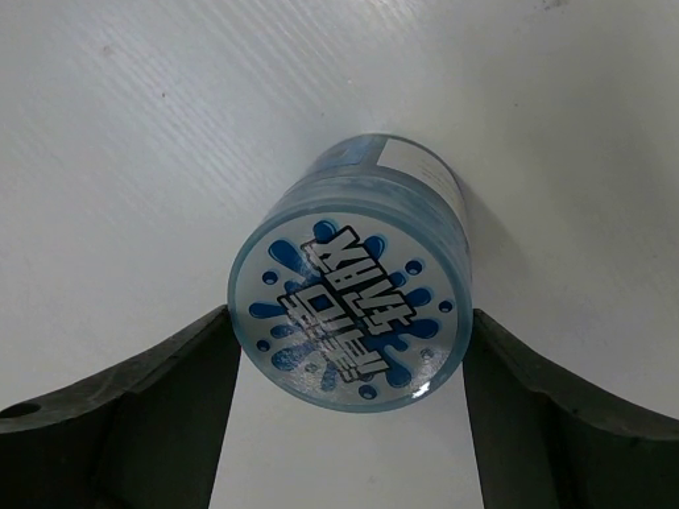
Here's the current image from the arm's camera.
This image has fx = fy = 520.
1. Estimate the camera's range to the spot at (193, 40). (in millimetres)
179 millimetres
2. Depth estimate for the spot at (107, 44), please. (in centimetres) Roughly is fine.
19 centimetres
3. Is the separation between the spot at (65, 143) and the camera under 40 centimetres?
yes
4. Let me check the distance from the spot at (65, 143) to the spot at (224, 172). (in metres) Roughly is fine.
0.06 metres
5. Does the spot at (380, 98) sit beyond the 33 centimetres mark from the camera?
no
